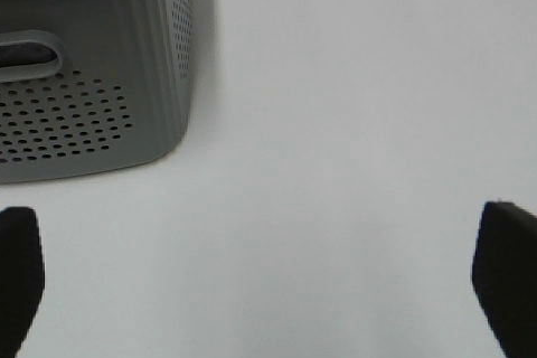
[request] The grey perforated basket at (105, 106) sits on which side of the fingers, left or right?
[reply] left
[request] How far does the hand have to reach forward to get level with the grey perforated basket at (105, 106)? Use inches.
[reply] 9.7
